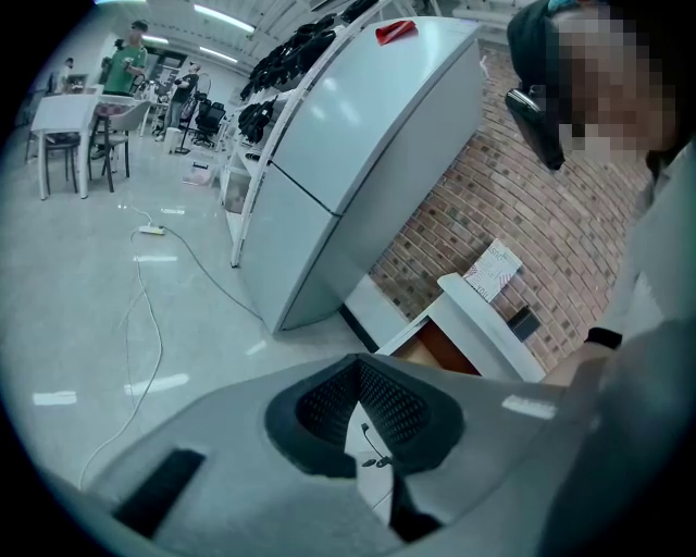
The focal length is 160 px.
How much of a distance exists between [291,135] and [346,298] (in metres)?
0.98

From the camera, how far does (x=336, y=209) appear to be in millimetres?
445

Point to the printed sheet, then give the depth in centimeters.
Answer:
(492, 270), 62.3 centimeters

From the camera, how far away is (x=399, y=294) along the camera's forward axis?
98.6 centimetres

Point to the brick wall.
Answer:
[544, 217]

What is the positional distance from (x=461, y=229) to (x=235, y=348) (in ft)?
4.18

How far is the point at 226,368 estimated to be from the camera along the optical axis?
1.842ft

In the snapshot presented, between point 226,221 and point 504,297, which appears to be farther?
point 226,221

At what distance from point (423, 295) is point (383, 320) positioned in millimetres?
301

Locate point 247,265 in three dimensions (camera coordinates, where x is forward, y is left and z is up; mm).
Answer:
(842, 597, 53)

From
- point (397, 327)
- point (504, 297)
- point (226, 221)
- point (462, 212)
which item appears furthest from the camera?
point (226, 221)

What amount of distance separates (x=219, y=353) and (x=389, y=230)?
39.48 inches

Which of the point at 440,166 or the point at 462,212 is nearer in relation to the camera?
the point at 440,166

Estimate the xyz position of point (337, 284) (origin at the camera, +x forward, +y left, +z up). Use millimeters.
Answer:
(853, 76, -48)

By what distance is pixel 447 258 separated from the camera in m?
0.81

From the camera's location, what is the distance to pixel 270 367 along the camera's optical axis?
68.0cm

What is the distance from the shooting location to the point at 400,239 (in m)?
0.96

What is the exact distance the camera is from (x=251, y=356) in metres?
0.66

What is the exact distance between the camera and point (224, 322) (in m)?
0.69
